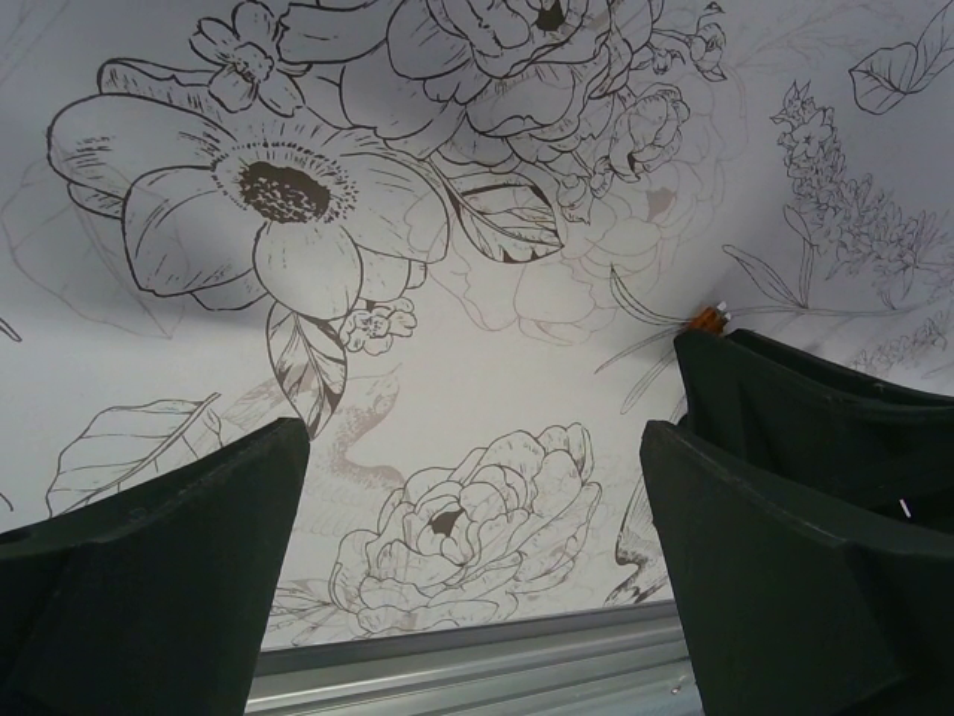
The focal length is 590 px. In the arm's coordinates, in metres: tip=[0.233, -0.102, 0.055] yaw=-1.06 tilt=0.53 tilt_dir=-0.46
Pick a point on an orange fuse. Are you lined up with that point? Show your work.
Orange fuse: pixel (714, 313)
Where the gripper would land: (387, 334)
Gap right in the picture ~ 0.148 m
Gap up in the picture ~ -0.028 m (measured in the arm's xy plane; from this camera angle, the point appears above the landing spot)
Picture right, in the arm's axes = (cos(yaw), sin(yaw)) = (cos(-1.06), sin(-1.06)) = (0.489, -0.872)
Picture up, in the arm's axes = (-sin(yaw), cos(yaw)) = (0.872, 0.489)
Move = gap right * picture right + gap up * picture up = 0.148 * (0.489, -0.872) + (-0.028) * (0.872, 0.489) = (0.048, -0.143) m
Target = tip + move = (0.233, -0.102) + (0.048, -0.143) = (0.281, -0.245) m
Distance to move = sqrt(0.048**2 + (-0.143)**2) = 0.151 m
Lined up (within 0.02 m)? 0.151 >= 0.02, so no
